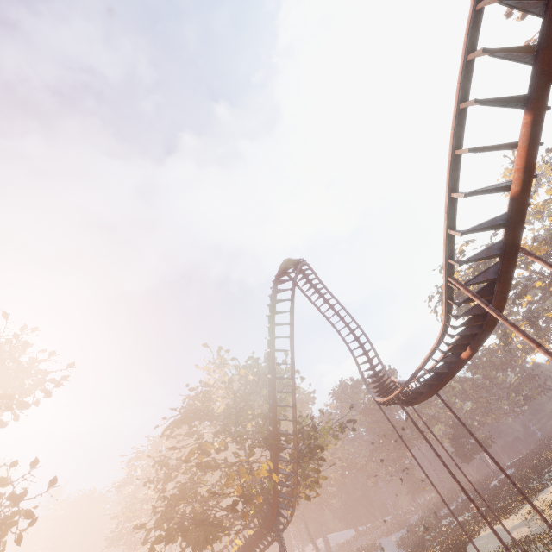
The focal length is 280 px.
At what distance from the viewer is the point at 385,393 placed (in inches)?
839

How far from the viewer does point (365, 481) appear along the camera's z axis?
7956cm

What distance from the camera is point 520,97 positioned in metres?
5.84

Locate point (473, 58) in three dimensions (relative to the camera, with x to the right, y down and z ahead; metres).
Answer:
(4.26, -4.70, 5.96)

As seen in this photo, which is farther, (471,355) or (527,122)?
(471,355)

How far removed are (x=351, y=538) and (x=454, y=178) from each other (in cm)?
10399

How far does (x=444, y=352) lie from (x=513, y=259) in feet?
19.6

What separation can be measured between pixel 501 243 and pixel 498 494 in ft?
136

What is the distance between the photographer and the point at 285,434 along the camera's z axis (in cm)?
1834

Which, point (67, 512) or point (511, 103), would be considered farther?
point (67, 512)

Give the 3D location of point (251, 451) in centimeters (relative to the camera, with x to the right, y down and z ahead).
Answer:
(-166, 1182, 1859)

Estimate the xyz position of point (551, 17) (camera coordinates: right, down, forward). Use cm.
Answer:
(538, -505, 539)

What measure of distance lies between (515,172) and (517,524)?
101 feet

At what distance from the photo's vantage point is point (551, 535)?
17.1 m

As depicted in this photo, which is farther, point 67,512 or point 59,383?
point 67,512

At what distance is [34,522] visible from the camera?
9.60m

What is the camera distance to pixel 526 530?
68.5 ft

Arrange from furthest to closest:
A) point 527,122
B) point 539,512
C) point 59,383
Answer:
point 59,383 > point 539,512 > point 527,122

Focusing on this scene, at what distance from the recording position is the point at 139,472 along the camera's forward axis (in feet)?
152

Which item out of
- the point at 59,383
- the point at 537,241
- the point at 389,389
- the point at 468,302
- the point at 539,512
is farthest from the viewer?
the point at 537,241

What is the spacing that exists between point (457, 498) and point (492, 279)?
205 feet

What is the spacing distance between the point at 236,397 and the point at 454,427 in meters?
49.0

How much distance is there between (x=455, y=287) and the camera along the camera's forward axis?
8.13 meters
